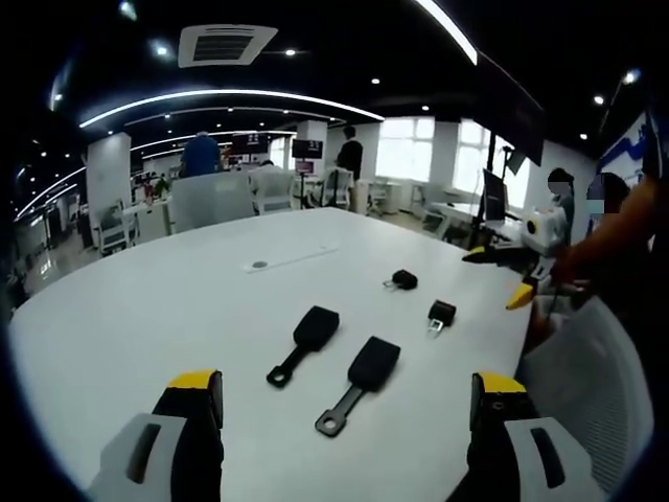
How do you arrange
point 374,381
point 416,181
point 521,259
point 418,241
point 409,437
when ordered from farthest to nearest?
point 416,181 → point 418,241 → point 521,259 → point 374,381 → point 409,437

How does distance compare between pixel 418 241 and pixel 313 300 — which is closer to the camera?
pixel 313 300

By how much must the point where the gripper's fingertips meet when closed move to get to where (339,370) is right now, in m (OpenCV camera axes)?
(-0.013, 0.083, 0.168)

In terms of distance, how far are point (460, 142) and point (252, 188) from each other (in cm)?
382.7

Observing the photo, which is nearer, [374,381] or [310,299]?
[374,381]

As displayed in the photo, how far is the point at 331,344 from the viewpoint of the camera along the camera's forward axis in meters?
0.33

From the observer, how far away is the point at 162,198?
213.9 cm

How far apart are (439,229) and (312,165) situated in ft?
8.52

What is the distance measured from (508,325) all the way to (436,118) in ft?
15.79

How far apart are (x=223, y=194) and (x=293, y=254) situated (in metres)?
0.71

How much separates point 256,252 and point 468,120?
460.3cm

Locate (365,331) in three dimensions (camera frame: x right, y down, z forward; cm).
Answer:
(3.2, 10.6, 36.3)

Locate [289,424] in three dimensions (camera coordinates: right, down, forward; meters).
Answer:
(-0.066, 0.179, 0.203)

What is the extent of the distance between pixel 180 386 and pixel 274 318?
12.46 inches

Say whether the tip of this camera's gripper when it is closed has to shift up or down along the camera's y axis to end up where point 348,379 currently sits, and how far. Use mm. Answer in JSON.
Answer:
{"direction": "down", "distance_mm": 83}

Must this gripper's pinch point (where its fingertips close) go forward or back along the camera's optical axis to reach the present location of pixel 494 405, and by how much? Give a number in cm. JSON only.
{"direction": "back", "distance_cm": 5.3}

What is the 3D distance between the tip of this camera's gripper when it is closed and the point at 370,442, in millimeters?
154

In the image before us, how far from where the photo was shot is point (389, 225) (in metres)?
1.00

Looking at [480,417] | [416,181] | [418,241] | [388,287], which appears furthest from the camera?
[416,181]

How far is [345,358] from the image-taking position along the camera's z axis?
0.30 m

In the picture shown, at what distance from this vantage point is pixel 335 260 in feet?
1.99

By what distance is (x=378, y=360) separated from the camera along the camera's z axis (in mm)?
270

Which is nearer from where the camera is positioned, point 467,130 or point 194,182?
point 194,182

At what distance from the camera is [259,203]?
2510 millimetres

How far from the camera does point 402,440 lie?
0.19 meters

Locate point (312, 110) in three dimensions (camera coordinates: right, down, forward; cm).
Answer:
(-87.9, -406.5, 457.6)

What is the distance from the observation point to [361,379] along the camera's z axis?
249 millimetres
